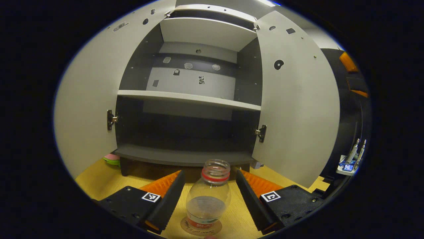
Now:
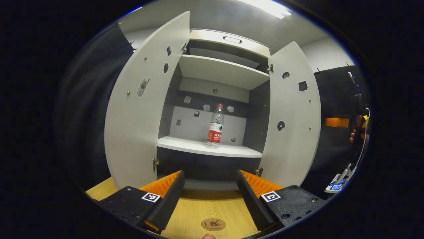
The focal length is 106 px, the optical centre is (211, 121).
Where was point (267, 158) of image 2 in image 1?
[269, 108]
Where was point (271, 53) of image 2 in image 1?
[257, 19]
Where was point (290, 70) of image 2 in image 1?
[275, 23]
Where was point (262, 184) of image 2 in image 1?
on the gripper
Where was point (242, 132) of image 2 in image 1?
[232, 91]
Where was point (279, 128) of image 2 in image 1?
[277, 67]
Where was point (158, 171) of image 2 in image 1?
[124, 139]
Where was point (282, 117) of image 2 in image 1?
[278, 55]
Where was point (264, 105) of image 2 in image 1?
[254, 57]
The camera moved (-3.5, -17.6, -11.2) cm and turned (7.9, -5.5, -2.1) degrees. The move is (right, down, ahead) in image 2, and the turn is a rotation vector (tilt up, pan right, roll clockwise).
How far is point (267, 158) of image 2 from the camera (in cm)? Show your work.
Same point in image 1: (269, 108)
Lens distortion: too large to triangulate
Depth by eye ≈ 38.6 cm
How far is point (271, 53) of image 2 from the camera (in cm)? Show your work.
Same point in image 1: (257, 19)
Lens distortion: too large to triangulate
Depth by eye ≈ 43.0 cm
